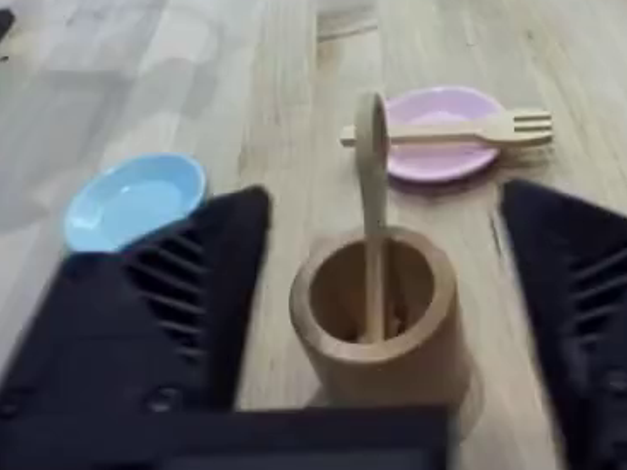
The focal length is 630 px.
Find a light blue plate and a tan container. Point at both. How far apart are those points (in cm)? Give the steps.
Light blue plate: pixel (137, 200), depth ≈ 35.5 cm
Tan container: pixel (381, 376), depth ≈ 20.0 cm
Offset in the image plane ≈ 14.8 cm
Depth offset = 35.5 − 20.0 = 15.5 cm
Total distance = √(offset in the image plane² + depth offset²) = √(14.8² + 15.5²) = 21.4 cm
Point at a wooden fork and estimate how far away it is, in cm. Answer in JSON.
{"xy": [455, 135], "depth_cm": 32.9}
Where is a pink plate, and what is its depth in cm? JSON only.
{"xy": [433, 163], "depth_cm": 33.0}
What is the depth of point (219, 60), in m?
0.464
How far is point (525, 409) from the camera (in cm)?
23.1
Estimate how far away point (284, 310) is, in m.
0.284
